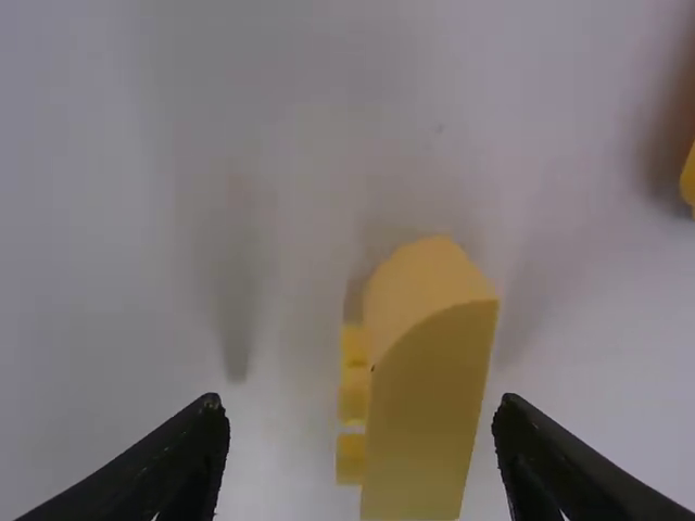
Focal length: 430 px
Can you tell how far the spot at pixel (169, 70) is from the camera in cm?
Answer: 8.0
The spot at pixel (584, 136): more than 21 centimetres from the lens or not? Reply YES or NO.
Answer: NO
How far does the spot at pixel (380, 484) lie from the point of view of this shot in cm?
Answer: 7.8
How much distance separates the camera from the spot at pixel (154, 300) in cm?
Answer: 9.7
